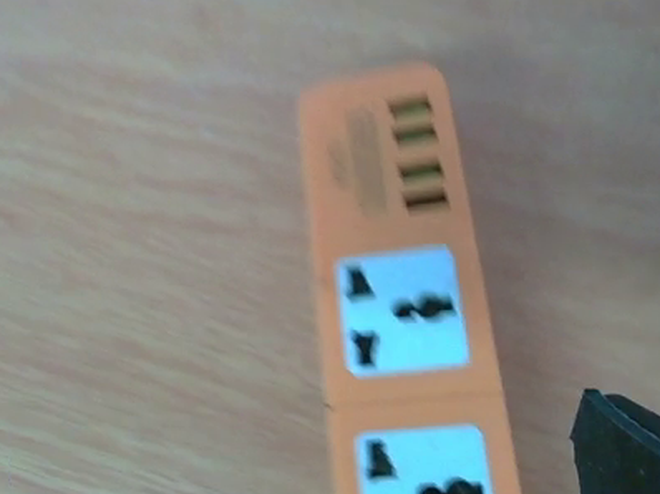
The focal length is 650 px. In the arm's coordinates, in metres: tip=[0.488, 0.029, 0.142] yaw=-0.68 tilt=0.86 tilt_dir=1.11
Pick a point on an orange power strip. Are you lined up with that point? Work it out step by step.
Orange power strip: at (415, 355)
Going straight down, the gripper lands at: (357, 442)
Error right in the picture ≈ 0.017 m
Error up in the picture ≈ 0.022 m
Picture right, in the arm's axes = (cos(yaw), sin(yaw)) = (cos(-0.68), sin(-0.68)) = (0.778, -0.629)
Picture up, in the arm's axes = (-sin(yaw), cos(yaw)) = (0.629, 0.778)
Move = error right × picture right + error up × picture up = 0.017 × (0.778, -0.629) + 0.022 × (0.629, 0.778) = (0.027, 0.006) m
Target = tip + move = (0.488, 0.029) + (0.027, 0.006) = (0.515, 0.035) m
Length of the move = √(0.027² + 0.006²) = 0.028 m
Lined up (within 0.02 m)? 0.028 ≥ 0.02, so no
